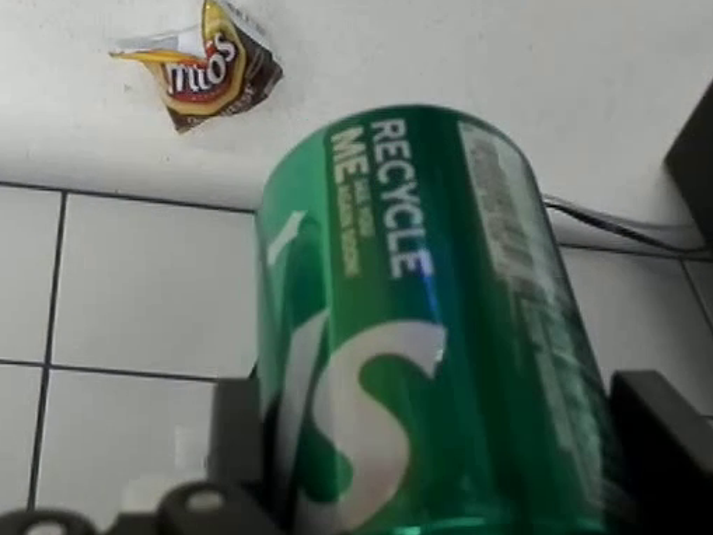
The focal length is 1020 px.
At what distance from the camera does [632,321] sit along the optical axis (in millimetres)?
985

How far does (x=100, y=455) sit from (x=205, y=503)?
628 millimetres

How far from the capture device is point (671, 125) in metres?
0.937

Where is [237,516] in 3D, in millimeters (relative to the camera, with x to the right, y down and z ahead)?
(-14, 29, 117)

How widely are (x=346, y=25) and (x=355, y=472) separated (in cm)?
71.7

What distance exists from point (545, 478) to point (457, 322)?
1.06 inches

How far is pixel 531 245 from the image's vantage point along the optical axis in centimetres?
17.1

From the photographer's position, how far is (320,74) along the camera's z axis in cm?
84.9

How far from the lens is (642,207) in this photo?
100.4 cm

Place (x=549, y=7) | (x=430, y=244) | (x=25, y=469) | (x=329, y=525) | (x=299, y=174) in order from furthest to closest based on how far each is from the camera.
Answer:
(x=549, y=7), (x=25, y=469), (x=299, y=174), (x=430, y=244), (x=329, y=525)

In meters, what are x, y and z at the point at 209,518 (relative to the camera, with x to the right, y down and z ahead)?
(-0.017, 0.029, 0.116)

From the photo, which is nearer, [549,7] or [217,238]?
[549,7]

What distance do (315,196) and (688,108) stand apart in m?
0.813

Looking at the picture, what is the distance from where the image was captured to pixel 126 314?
0.817m

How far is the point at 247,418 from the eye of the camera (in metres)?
0.151

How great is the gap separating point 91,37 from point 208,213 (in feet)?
0.658

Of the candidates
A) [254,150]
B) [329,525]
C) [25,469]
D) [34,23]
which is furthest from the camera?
[254,150]

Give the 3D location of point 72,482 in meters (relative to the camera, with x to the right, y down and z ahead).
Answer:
(-0.200, 0.151, 0.696)

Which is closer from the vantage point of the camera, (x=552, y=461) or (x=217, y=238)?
(x=552, y=461)

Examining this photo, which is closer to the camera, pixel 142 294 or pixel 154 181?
pixel 142 294

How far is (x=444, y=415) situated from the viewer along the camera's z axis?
139mm

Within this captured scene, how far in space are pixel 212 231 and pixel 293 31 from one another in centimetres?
19.7

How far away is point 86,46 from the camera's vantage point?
2.621 ft
